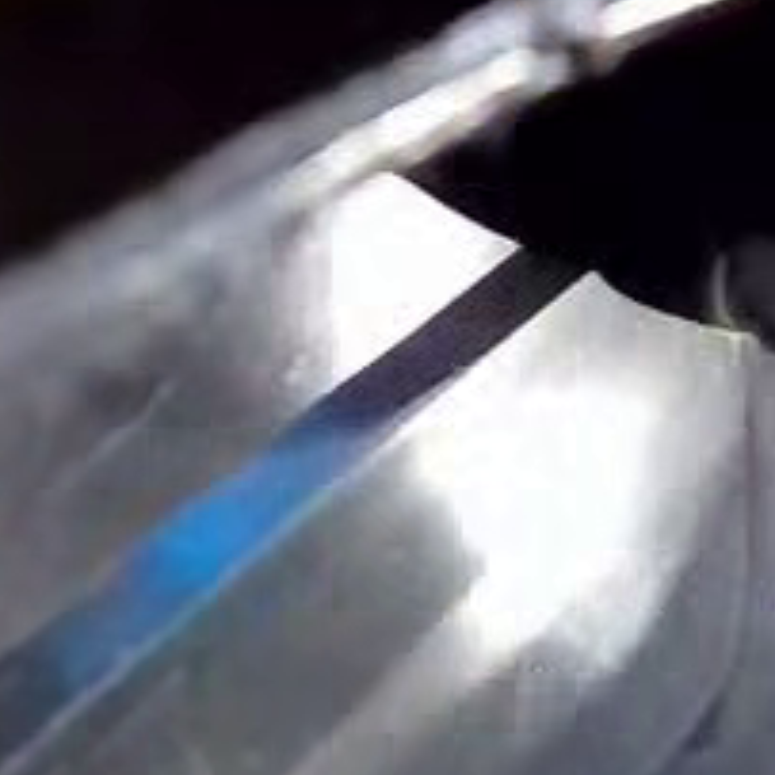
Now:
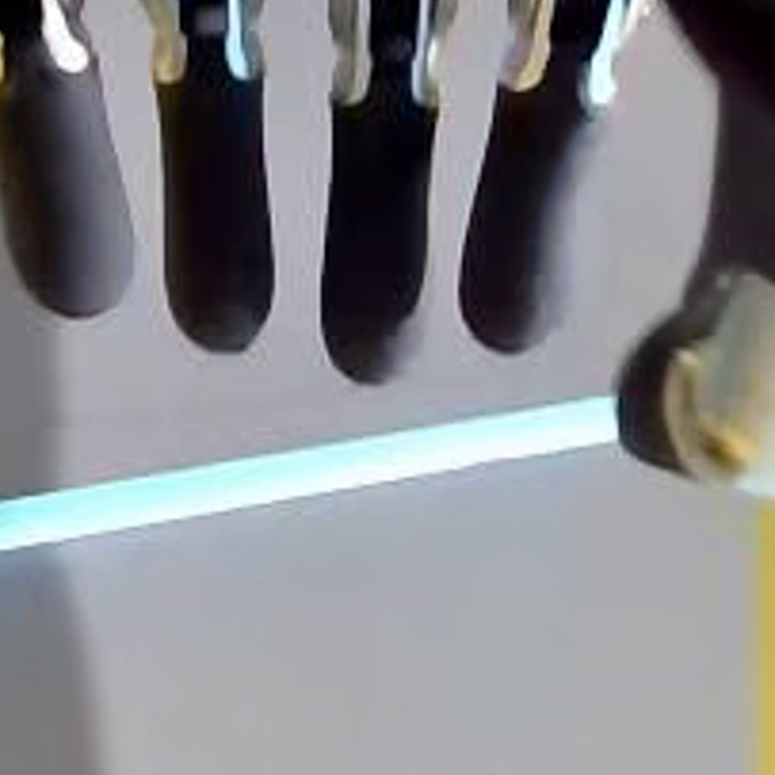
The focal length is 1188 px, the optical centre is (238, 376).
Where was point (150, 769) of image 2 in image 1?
hidden
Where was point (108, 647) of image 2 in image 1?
out of view
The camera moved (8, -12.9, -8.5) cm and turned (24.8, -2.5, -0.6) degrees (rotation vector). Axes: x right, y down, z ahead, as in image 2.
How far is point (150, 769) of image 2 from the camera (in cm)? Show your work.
In image 1: hidden, so can't triangulate
Depth by eye ≈ 83.3 cm
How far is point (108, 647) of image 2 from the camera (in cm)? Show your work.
In image 1: out of view, so can't triangulate
Depth by eye ≈ 80.9 cm
